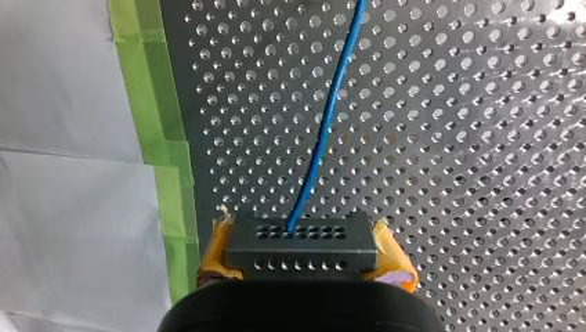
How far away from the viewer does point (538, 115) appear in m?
0.337

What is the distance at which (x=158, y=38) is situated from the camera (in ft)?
1.226

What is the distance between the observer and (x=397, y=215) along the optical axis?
0.392 meters

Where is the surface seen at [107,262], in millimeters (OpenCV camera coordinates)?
(-222, 100, 494)

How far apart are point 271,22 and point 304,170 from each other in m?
0.134

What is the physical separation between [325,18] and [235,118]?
120 millimetres

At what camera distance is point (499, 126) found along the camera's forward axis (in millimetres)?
347

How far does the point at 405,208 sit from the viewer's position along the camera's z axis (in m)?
0.388

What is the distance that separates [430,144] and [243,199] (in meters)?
0.186

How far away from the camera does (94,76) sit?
0.401 meters

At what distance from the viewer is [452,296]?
41.4 centimetres

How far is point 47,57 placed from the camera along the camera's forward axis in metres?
0.404

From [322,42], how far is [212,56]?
0.326ft

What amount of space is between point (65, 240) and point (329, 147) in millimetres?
342

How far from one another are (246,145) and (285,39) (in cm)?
10.4

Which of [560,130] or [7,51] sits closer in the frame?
[560,130]

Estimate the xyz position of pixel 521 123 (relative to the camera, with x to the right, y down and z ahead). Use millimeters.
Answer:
(185, -44, 342)

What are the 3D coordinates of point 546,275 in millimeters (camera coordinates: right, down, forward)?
(233, 91, 386)

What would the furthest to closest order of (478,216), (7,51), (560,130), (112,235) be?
(112,235), (7,51), (478,216), (560,130)

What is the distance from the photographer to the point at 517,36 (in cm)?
31.9

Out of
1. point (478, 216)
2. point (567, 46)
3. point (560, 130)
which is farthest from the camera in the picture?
point (478, 216)

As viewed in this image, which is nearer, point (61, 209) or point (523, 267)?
point (523, 267)
